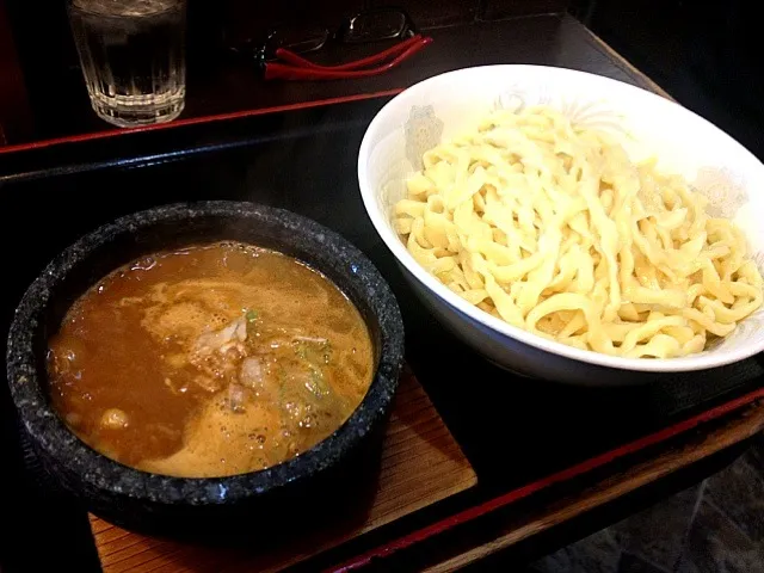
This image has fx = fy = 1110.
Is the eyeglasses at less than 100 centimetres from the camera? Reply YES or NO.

YES

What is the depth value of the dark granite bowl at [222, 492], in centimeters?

47.1 centimetres

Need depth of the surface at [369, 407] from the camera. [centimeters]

50.5 centimetres

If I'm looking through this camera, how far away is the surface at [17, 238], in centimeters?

59.8 centimetres

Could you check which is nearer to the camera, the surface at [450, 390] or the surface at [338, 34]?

the surface at [450, 390]

